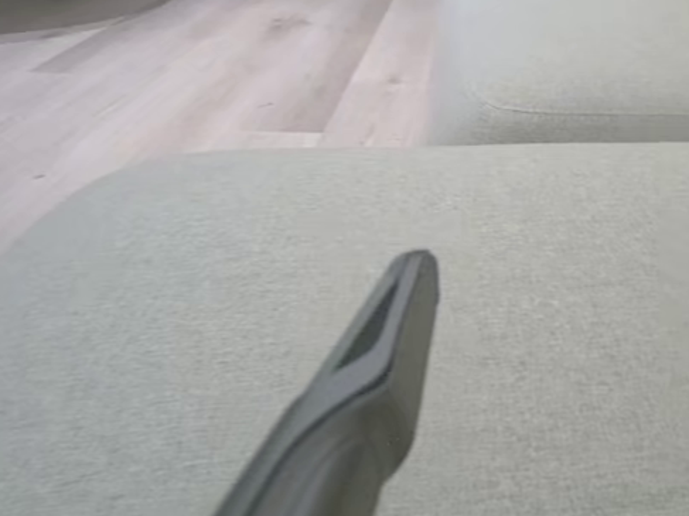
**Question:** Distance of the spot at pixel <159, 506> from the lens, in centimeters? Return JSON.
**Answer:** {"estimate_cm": 26.3}

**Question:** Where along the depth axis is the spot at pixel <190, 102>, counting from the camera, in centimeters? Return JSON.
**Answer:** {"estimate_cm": 164.9}

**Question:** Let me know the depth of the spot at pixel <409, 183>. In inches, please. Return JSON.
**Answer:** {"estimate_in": 17.5}

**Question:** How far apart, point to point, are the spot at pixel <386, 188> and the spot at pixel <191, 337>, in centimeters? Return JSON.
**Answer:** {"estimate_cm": 15.6}

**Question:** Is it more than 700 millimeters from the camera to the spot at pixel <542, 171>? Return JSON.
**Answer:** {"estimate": false}

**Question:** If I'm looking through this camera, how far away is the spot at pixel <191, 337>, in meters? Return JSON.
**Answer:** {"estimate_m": 0.336}

